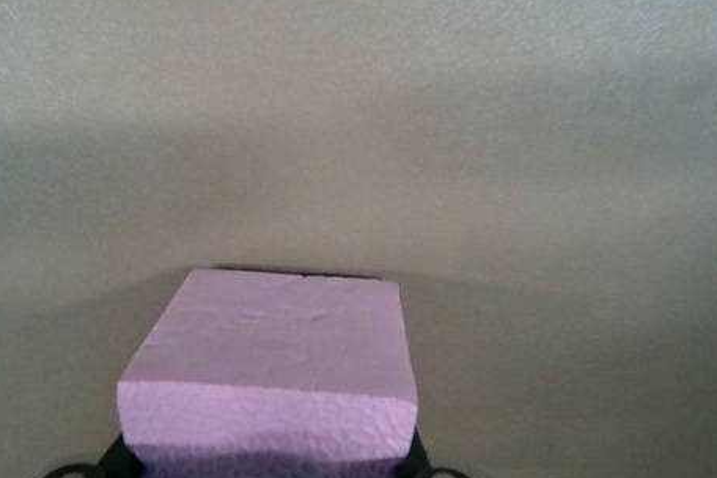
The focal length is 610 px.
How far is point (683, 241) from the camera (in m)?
0.18
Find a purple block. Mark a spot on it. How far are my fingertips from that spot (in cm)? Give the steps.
Where the fingertips would meet: at (276, 444), depth ≈ 16.4 cm
Purple block: at (269, 397), depth ≈ 11.9 cm
Ahead = object depth − fingertip depth = 11.9 − 16.4 = -4.5 cm
Right of the fingertips ≈ 0.2 cm
Down from the fingertips ≈ -2.7 cm
Straight-line distance = √(ahead² + right² + down²) = √((-4.5)² + 0.2² + (-2.7)²) = 5.3 cm
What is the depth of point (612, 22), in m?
0.17
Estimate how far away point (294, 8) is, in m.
0.17
